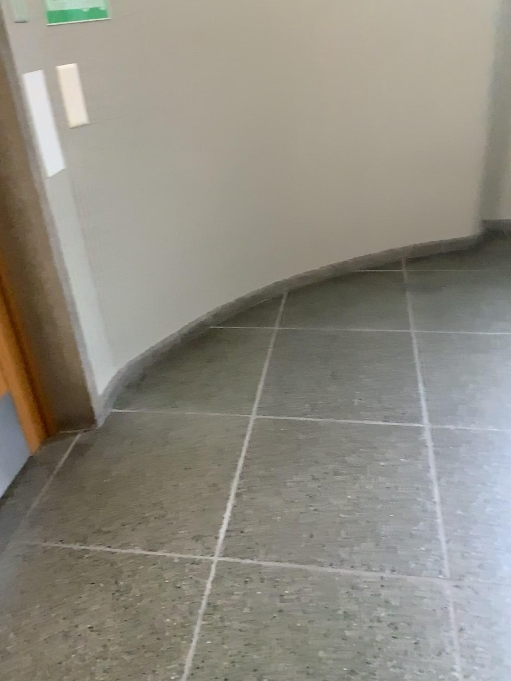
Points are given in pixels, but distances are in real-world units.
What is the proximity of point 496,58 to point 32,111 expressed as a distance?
277 centimetres

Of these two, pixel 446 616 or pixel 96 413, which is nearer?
pixel 446 616

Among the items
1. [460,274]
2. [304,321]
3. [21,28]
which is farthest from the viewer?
[460,274]

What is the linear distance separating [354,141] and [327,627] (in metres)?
2.47

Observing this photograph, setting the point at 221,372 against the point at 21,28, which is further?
the point at 221,372

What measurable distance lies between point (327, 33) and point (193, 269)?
52.2 inches

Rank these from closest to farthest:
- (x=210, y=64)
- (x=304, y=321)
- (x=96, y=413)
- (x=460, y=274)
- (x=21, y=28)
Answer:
(x=21, y=28) < (x=96, y=413) < (x=210, y=64) < (x=304, y=321) < (x=460, y=274)

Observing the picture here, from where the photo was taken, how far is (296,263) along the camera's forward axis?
3.37m

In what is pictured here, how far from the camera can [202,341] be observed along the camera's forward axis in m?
2.92

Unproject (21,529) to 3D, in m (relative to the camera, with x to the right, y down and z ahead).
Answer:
(-0.77, 0.62, 1.94)

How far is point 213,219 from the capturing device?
2884mm

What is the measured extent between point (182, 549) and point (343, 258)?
2161mm

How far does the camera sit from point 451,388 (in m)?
2.46

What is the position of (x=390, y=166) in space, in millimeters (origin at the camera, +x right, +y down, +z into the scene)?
(774, -996, 3346)

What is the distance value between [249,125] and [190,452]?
1601mm

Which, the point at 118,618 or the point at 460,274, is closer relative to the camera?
the point at 118,618

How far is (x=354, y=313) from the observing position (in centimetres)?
307

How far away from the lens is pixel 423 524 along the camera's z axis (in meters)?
1.85

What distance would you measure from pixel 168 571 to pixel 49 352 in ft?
3.06

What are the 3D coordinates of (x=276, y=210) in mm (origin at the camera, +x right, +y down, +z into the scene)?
(115, -694, 3138)

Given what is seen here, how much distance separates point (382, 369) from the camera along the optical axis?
2606 millimetres

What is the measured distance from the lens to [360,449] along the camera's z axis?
2.17 meters

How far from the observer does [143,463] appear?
2187mm
